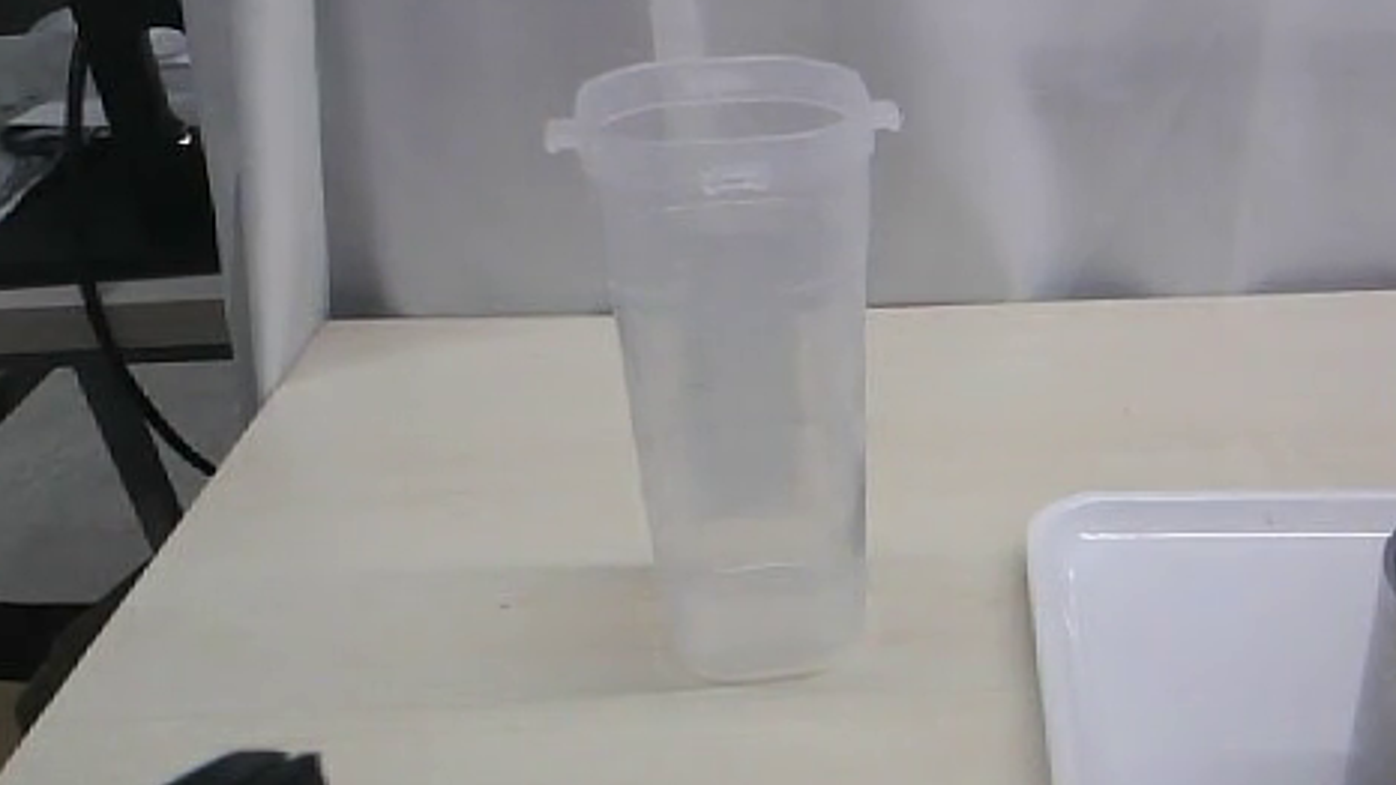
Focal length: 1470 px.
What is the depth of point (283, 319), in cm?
64.2
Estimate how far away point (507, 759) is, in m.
0.417
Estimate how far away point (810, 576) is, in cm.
43.3
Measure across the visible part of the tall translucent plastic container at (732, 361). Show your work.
Real span ≈ 17.5 cm
Edge pixels: (680, 657), (730, 57)
Apparent span = sqrt((730 - 680)^2 + (657 - 57)^2) = 602 px
